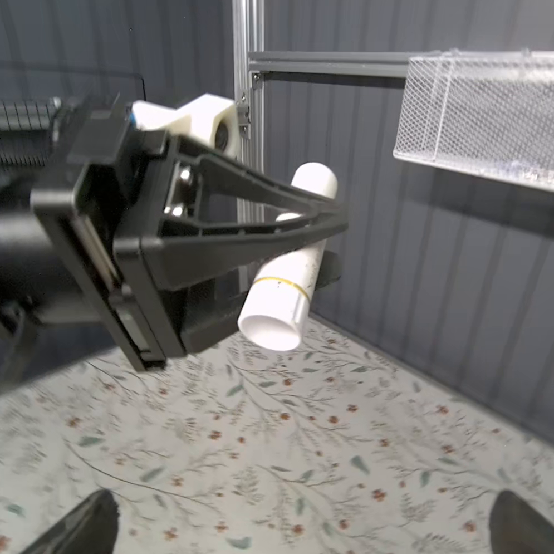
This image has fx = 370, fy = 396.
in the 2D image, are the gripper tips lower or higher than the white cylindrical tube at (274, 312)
Lower.
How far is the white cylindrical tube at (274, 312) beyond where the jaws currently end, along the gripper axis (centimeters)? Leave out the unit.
5.8
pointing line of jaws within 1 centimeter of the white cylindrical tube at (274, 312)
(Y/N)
N.
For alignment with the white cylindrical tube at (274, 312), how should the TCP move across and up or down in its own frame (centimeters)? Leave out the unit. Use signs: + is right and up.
(-1.0, 2.1)
